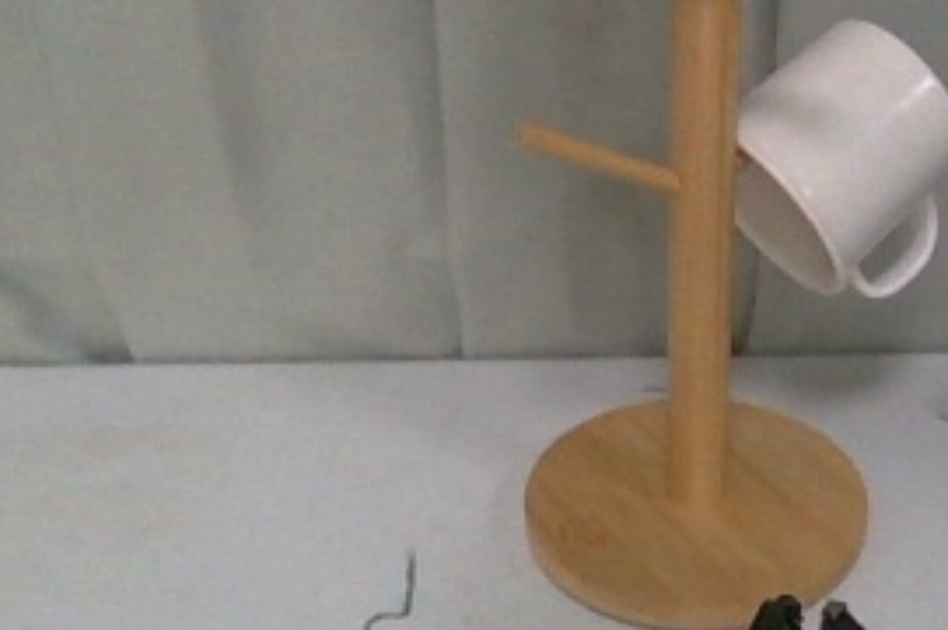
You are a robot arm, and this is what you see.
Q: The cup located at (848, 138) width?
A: 0.084 m.
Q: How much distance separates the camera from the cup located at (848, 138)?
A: 0.444 m.
